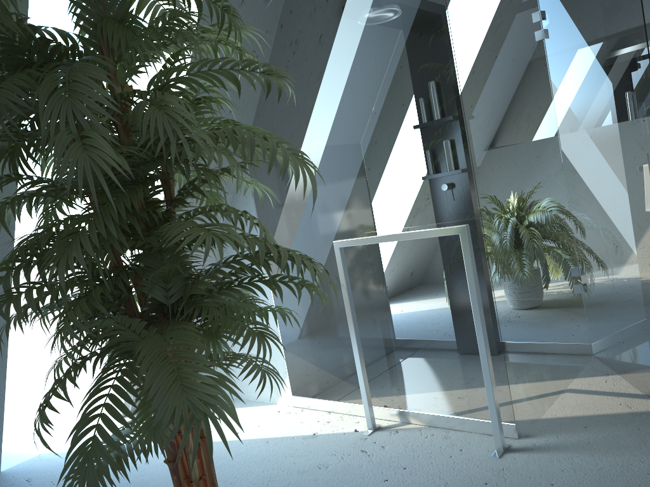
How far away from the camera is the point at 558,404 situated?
2.41 m

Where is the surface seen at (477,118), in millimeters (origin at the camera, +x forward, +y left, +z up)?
(3103, -842, 691)

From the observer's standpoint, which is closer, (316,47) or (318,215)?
(316,47)

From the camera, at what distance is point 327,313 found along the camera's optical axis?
8.89 ft

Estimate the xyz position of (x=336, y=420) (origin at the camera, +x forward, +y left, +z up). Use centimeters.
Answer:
(269, -6, -85)

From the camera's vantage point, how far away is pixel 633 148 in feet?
6.75

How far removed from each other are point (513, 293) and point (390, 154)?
131 cm

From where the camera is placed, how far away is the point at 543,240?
9.81 feet

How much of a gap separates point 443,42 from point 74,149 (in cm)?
150

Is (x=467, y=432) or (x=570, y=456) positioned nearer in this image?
(x=570, y=456)

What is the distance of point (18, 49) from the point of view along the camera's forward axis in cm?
132

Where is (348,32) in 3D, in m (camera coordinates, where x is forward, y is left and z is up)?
(2.35, -0.10, 0.88)

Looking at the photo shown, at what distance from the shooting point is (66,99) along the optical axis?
1.09 m

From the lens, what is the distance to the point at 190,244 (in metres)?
1.33

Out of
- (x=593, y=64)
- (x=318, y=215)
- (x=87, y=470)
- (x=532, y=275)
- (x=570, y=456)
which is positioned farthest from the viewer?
(x=532, y=275)

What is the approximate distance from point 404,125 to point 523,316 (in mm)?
1468

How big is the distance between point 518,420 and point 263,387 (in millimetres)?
1207

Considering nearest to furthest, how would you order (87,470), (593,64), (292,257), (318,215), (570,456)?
(87,470) < (292,257) < (570,456) < (593,64) < (318,215)

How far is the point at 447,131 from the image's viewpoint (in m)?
2.14

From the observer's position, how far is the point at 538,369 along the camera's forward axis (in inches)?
113

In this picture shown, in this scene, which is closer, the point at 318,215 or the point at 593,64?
the point at 593,64

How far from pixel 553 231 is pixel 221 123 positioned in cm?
205

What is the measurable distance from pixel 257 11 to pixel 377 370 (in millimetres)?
1689
